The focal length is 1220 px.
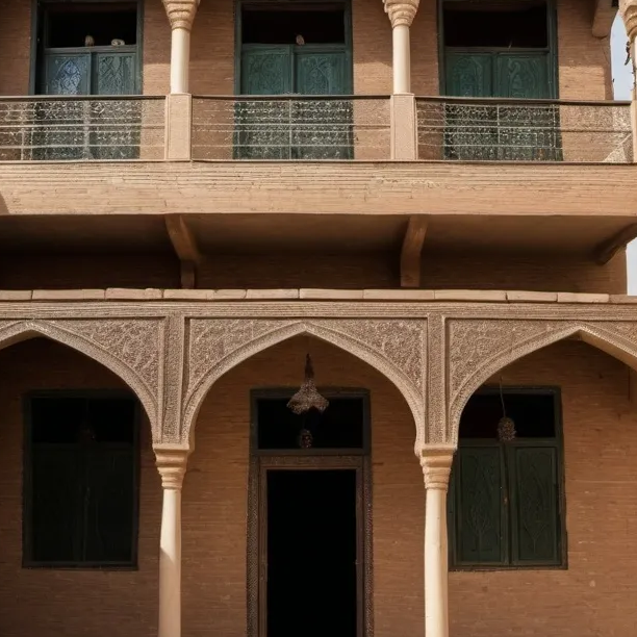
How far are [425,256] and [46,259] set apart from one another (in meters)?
4.00

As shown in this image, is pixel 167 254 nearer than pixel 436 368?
No

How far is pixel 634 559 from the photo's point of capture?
12216mm

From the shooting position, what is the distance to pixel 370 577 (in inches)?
479

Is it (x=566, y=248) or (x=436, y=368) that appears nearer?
(x=436, y=368)

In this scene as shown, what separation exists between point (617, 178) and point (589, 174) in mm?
272

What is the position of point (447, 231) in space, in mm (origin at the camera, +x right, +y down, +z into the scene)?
(1283, -869, 12182)

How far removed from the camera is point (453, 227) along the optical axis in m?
12.0

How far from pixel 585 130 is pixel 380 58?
8.33ft

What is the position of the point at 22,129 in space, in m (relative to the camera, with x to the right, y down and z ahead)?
(-2.90, -1.85, 11.86)

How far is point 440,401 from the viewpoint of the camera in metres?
10.7

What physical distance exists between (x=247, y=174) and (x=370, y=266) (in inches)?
77.0

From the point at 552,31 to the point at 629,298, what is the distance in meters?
3.65

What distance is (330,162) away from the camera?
1157cm

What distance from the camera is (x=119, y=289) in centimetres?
1062

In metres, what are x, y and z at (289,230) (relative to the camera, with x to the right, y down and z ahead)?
(-0.29, -0.88, 12.13)

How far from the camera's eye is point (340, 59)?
43.2 ft

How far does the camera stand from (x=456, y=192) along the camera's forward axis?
11.6m

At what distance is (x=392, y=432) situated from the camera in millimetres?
12368

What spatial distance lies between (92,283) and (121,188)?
1.63 m
